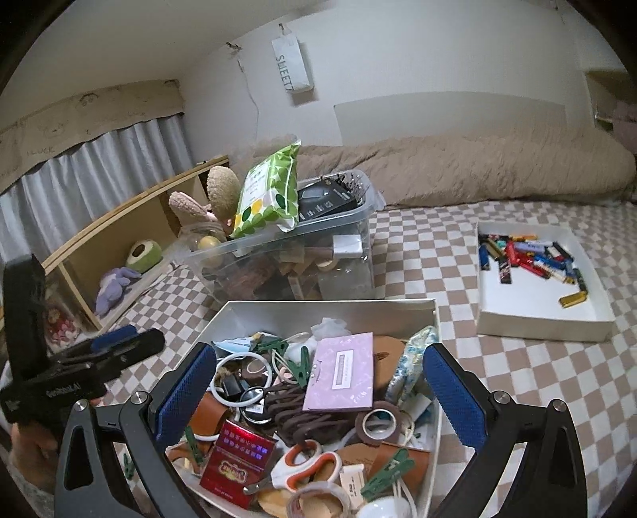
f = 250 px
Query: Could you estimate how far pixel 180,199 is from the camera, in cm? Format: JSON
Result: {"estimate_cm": 36.5}
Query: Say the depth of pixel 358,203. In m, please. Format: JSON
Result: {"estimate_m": 0.373}
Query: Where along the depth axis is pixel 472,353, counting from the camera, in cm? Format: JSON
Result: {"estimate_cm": 29.2}
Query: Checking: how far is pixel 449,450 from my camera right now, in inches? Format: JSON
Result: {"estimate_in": 7.6}
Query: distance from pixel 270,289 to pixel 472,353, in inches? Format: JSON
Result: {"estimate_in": 13.9}
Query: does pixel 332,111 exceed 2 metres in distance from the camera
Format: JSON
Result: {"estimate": false}
